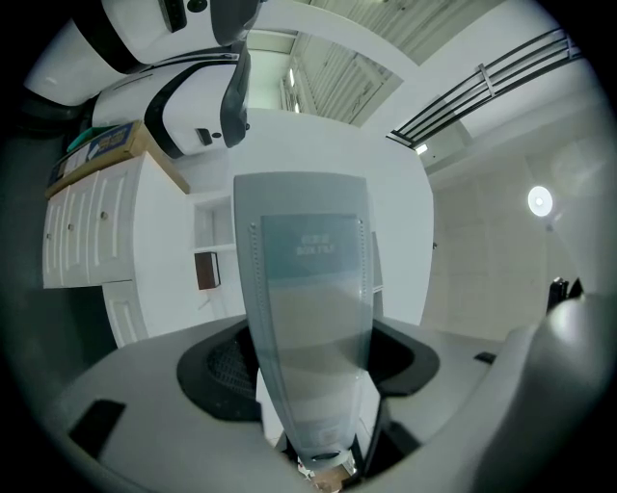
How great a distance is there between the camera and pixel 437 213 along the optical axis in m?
3.04

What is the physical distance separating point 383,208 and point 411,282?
91.7 centimetres

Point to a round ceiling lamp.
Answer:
(541, 200)

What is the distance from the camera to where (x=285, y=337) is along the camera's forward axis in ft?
0.24

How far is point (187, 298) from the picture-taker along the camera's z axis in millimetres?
503

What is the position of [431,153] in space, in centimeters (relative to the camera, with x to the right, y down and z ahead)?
(279.2, -213.8, 242.8)

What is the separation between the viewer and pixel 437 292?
122.57 inches

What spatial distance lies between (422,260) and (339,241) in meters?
2.10

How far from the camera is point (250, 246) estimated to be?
69 millimetres

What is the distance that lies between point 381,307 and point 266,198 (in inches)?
44.92

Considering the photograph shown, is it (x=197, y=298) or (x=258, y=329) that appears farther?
(x=197, y=298)

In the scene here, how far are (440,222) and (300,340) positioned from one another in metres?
4.54

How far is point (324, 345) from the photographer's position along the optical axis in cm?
7.5

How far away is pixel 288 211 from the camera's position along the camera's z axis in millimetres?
72

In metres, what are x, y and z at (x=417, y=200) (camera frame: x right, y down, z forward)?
(1.472, -0.623, 1.676)

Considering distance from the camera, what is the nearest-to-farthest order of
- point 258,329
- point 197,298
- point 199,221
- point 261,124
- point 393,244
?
point 258,329
point 197,298
point 199,221
point 261,124
point 393,244

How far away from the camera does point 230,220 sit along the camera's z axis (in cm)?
82.3

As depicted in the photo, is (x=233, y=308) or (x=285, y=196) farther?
(x=233, y=308)
